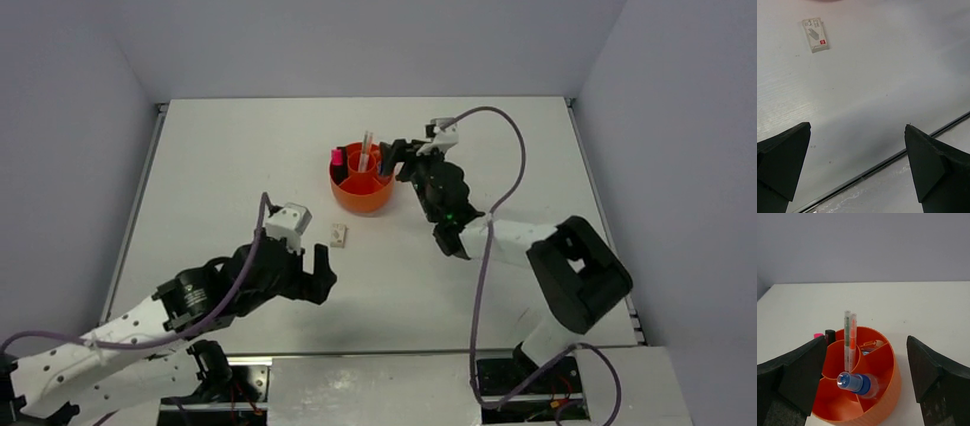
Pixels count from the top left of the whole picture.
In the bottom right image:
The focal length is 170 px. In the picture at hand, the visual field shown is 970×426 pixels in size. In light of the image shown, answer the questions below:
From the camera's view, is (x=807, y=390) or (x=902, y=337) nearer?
(x=807, y=390)

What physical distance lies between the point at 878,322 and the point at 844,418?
0.219 m

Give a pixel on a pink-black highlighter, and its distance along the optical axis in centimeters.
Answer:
[831, 336], 28.7 centimeters

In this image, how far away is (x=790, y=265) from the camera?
594 millimetres

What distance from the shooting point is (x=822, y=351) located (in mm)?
140

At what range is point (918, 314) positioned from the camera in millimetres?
399

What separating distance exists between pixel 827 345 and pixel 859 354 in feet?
0.205

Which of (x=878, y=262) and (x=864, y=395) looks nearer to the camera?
(x=864, y=395)

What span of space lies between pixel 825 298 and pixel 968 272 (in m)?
0.401

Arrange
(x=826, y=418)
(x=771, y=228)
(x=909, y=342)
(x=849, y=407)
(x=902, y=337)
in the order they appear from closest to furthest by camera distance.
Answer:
(x=909, y=342)
(x=826, y=418)
(x=849, y=407)
(x=902, y=337)
(x=771, y=228)

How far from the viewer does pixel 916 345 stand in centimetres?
11.5

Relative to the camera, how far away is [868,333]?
29.3 cm

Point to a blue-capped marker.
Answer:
(857, 383)

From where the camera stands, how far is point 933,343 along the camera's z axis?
0.341 m

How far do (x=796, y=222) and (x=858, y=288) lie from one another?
23.6cm

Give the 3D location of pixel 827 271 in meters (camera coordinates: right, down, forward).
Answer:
(-0.113, -0.152, 0.559)

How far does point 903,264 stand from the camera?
0.446m

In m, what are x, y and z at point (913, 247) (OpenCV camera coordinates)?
(0.117, -0.169, 0.399)

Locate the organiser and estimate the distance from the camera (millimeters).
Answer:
(880, 399), 212 millimeters

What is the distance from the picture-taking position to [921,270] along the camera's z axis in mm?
441
